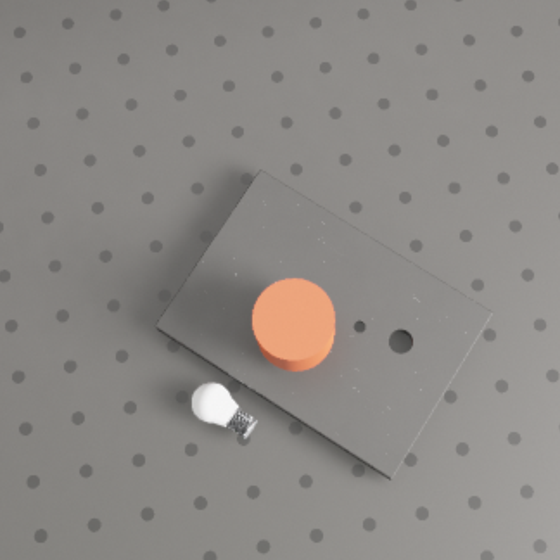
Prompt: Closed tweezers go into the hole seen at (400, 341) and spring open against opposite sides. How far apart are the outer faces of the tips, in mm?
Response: 13 millimetres.

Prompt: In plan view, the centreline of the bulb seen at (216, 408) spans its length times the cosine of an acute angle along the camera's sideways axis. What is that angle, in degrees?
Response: 35°.

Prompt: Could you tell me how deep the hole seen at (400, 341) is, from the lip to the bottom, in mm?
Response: 9 millimetres.

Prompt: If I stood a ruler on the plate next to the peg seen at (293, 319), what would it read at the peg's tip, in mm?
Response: 41 millimetres.

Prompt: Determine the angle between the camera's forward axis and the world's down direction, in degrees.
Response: 12°.

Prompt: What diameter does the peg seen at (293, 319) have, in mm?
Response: 40 millimetres.

